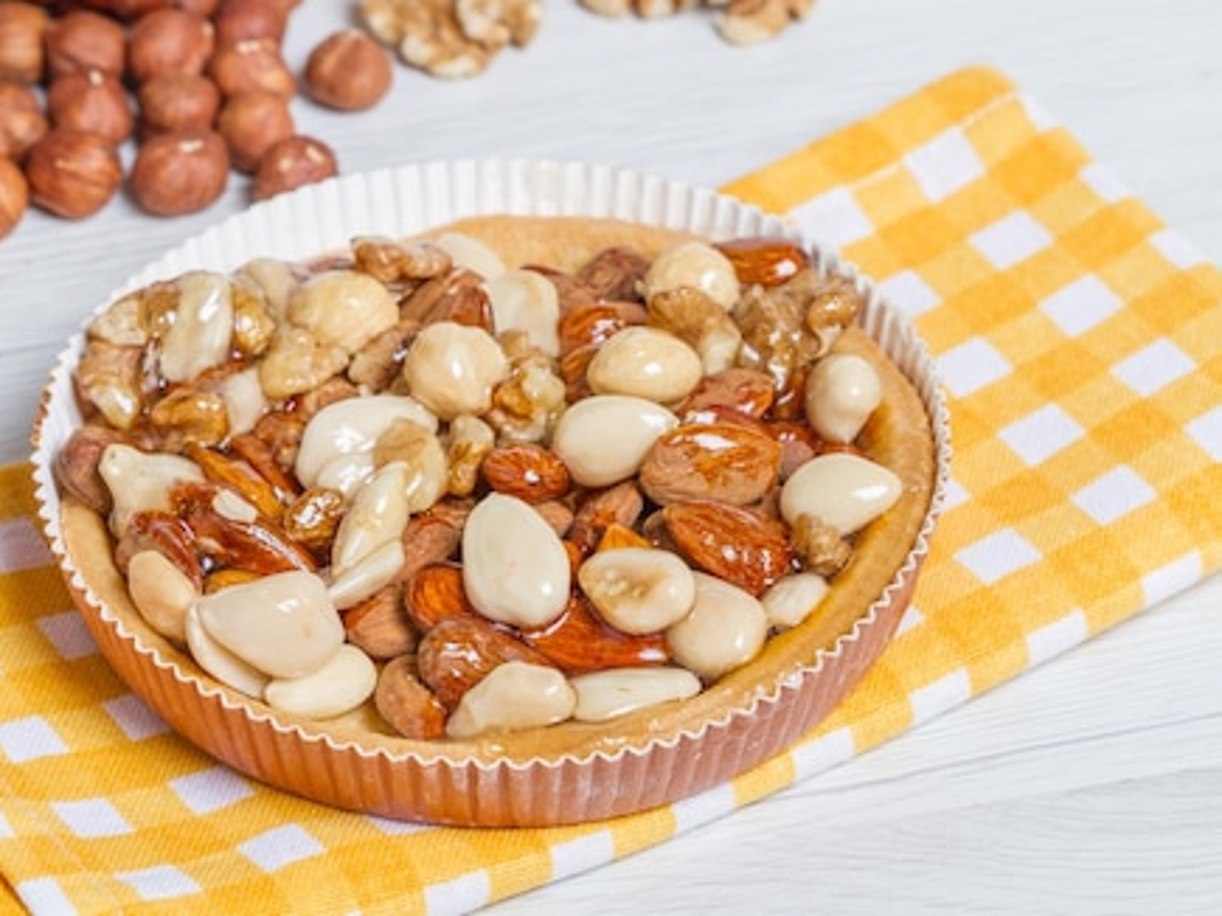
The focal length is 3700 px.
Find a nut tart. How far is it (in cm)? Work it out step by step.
Location: (498, 509)
Endpoints: (51, 526), (936, 493)
Size in pixels = √((936 − 51)² + (526 − 493)²) = 886 px
Physical size ≈ 11.9 cm
Depth = focal length × physical size / size in pixels = 3700 × 11.9 / 886 = 49.7 cm
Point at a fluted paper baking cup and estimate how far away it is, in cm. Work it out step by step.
Location: (495, 760)
Endpoints: (32, 456), (900, 616)
Size in pixels = √((900 − 32)² + (616 − 456)²) = 883 px
Physical size ≈ 11.6 cm
Depth = focal length × physical size / size in pixels = 3700 × 11.6 / 883 = 48.6 cm
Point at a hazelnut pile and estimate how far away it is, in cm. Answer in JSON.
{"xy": [49, 57], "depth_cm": 65.3}
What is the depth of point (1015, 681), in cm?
51.9
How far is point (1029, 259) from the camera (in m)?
0.585
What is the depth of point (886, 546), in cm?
49.5
